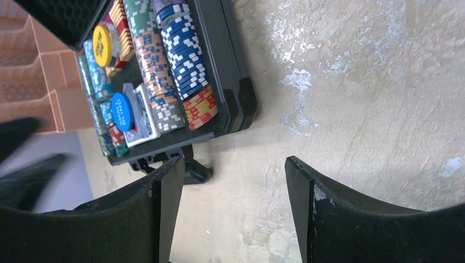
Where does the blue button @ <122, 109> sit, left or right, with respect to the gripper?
Left, judging by the image.
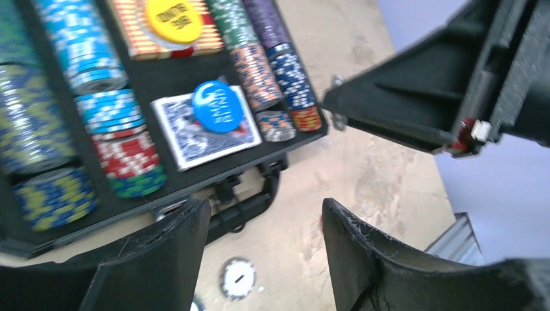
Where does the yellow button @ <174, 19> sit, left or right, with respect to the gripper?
Left, judging by the image.
